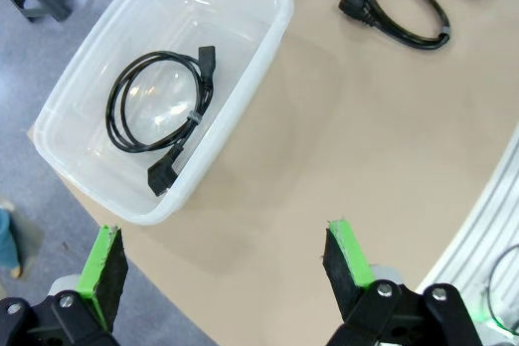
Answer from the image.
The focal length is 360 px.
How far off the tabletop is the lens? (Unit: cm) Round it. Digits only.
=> 46
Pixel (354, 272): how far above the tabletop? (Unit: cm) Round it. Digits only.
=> 35
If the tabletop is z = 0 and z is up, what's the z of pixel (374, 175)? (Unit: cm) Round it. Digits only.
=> 0
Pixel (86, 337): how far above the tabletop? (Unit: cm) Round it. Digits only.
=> 38
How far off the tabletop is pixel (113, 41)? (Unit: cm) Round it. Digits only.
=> 8
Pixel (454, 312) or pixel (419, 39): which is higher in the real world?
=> pixel (454, 312)
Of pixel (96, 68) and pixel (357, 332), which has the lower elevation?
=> pixel (96, 68)
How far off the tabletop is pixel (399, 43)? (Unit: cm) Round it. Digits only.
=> 0
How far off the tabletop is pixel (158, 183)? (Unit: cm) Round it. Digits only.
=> 5
